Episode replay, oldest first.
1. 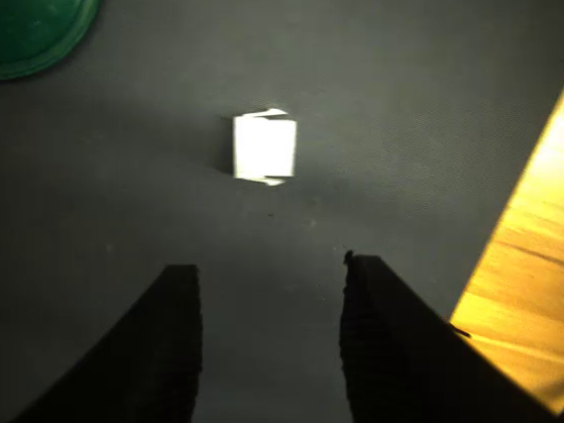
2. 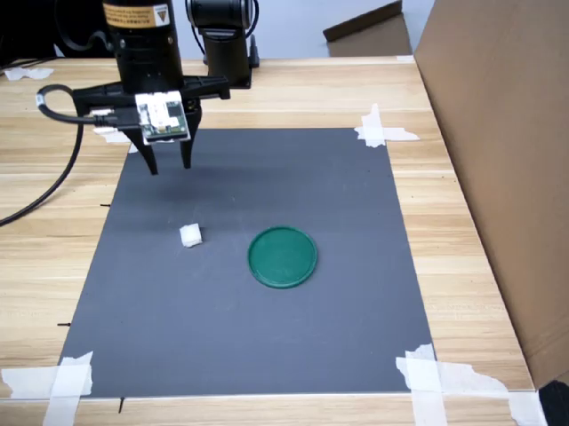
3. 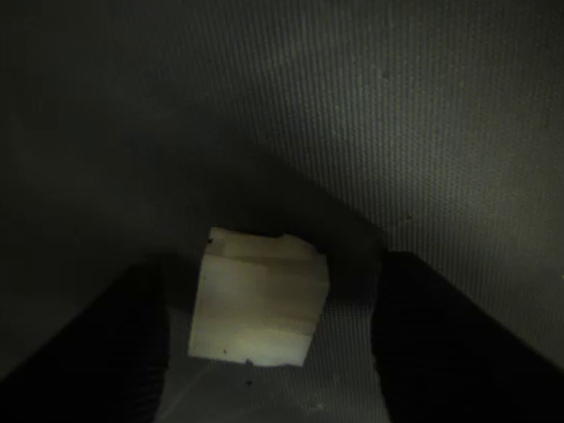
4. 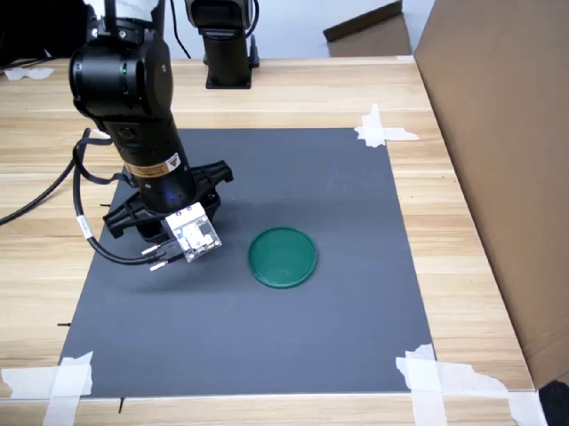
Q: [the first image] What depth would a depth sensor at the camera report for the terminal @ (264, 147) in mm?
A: 211 mm
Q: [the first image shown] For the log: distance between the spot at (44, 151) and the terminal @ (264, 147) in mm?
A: 75 mm
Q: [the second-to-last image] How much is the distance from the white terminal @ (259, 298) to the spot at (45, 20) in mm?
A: 56 mm
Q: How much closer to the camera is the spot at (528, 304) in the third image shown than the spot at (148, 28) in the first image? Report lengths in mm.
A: 86 mm
